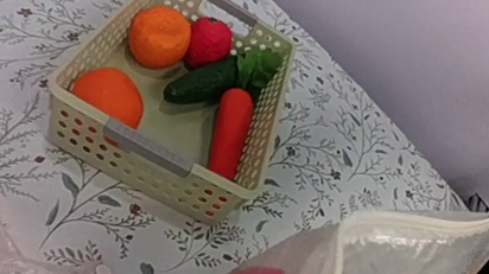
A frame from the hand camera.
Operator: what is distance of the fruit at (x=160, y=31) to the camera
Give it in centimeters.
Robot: Maybe 43 cm.
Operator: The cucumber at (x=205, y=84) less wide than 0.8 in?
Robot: no
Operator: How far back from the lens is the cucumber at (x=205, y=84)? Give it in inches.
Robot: Roughly 18 in.
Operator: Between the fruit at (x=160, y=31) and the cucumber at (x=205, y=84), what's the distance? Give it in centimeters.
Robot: I'd say 8 cm.
